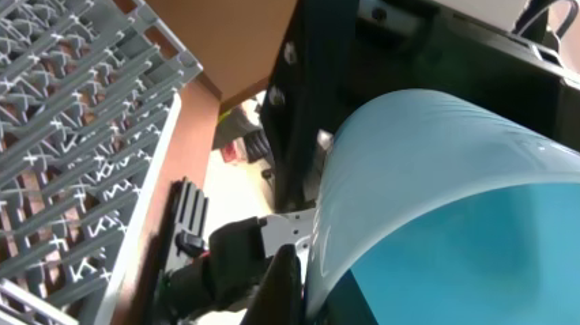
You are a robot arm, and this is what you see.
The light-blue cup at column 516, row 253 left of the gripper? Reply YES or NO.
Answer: NO
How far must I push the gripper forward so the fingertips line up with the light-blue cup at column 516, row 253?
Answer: 24mm
